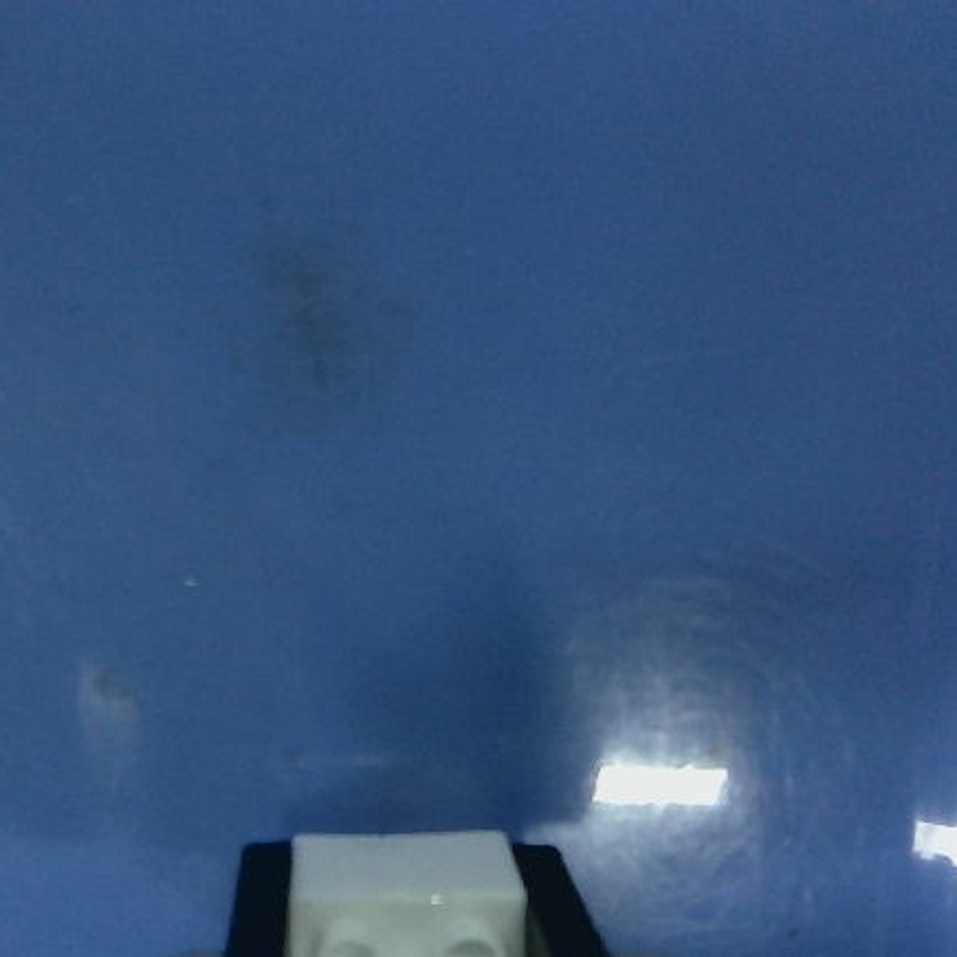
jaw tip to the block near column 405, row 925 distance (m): 0.028
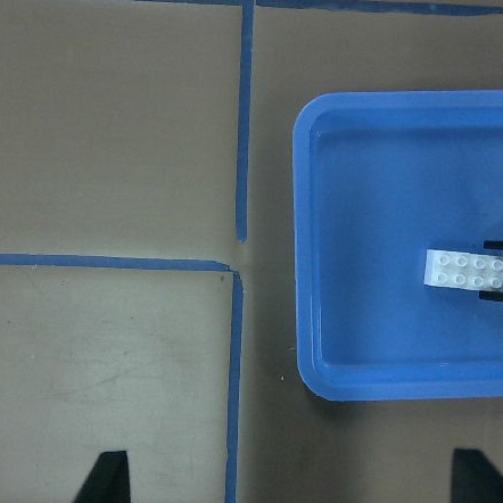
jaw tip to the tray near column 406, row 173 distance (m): 0.375
